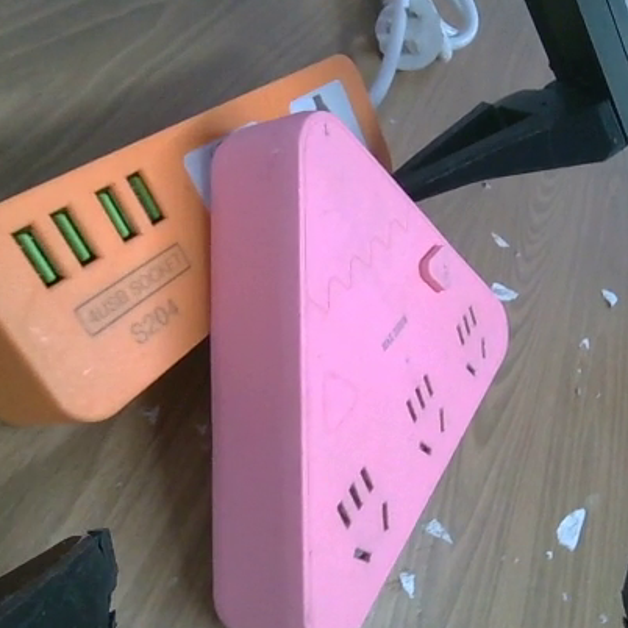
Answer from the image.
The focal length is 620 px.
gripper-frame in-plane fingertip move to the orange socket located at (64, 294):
6.3 cm left, then 2.8 cm up
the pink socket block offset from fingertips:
0.2 cm left, then 0.6 cm up, then 7.5 cm forward
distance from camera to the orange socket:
12.7 cm
